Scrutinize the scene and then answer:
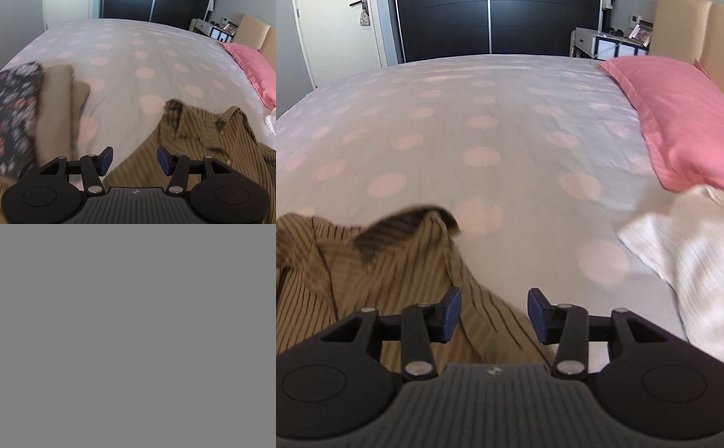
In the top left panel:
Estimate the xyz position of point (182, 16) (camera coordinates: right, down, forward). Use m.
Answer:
(0.725, -1.576, 1.752)

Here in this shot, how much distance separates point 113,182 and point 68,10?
235.5 centimetres

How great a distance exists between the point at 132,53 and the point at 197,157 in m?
0.473

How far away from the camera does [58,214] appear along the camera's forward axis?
3.7 cm

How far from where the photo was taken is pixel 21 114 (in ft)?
0.562

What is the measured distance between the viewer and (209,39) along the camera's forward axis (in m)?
1.148

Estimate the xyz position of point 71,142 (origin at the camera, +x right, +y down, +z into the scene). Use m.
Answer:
(-0.109, 0.048, 0.200)

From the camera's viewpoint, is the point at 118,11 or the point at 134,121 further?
the point at 118,11

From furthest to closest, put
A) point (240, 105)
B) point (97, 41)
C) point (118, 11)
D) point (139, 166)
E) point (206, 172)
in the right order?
point (118, 11) > point (97, 41) > point (240, 105) > point (139, 166) > point (206, 172)

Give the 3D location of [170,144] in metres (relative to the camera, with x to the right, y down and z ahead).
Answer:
(0.068, 0.067, 0.276)

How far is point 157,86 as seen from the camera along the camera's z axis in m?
0.418

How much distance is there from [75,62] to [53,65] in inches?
3.57

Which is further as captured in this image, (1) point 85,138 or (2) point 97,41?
(2) point 97,41

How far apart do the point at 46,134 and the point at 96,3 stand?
217.6cm

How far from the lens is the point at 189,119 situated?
1.002ft

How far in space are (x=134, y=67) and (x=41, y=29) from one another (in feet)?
7.163

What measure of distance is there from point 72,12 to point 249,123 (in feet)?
7.900

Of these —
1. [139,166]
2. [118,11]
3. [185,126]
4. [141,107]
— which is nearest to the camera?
[139,166]

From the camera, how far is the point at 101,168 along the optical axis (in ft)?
0.292

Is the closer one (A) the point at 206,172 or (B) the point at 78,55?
(A) the point at 206,172

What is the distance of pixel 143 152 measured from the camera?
0.250m

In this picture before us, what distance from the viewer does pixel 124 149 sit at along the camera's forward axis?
0.261m

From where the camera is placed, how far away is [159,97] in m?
0.384
